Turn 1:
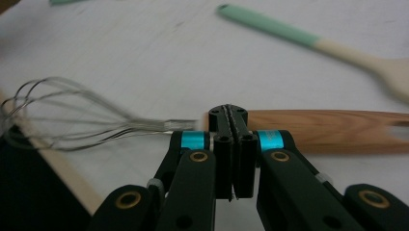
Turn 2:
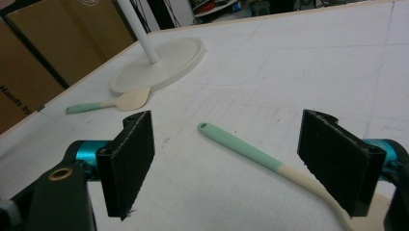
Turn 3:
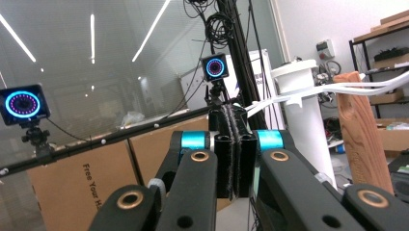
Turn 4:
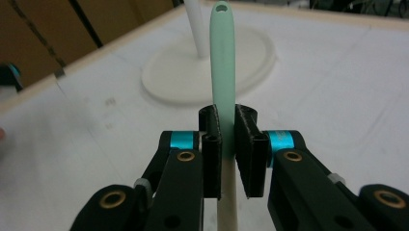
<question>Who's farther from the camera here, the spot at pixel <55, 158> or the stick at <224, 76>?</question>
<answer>the spot at pixel <55, 158></answer>
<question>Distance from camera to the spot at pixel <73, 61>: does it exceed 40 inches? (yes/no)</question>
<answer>yes</answer>
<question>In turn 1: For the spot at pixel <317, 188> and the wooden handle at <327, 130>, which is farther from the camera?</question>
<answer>the wooden handle at <327, 130></answer>
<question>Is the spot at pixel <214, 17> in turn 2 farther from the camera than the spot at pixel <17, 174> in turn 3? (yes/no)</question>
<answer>yes</answer>
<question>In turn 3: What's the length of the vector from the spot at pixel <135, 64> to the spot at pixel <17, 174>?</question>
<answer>~64.6 inches</answer>
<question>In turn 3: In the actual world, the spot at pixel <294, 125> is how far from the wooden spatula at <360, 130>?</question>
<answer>~1.9 inches</answer>
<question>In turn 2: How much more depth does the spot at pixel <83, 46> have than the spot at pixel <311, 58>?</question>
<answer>~58.8 inches</answer>
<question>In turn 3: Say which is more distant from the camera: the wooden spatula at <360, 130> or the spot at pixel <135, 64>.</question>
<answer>the spot at pixel <135, 64></answer>
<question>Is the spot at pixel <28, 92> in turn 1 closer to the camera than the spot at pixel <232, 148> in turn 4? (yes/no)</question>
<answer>no</answer>
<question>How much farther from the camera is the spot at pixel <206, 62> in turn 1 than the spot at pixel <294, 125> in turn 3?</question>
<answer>2.2 inches</answer>
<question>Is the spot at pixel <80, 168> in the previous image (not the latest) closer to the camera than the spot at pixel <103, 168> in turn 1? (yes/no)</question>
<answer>no</answer>
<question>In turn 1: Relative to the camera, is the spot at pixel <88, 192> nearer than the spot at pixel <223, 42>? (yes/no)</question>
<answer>yes</answer>
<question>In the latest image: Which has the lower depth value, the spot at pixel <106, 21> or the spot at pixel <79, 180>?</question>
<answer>the spot at pixel <79, 180></answer>
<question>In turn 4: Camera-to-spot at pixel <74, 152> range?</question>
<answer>~10.1 inches</answer>
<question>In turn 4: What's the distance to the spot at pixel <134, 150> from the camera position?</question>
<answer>~9.3 inches</answer>
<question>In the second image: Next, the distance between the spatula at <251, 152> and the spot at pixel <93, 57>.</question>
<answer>~79.4 inches</answer>
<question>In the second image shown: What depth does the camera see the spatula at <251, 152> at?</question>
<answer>~7.4 inches</answer>
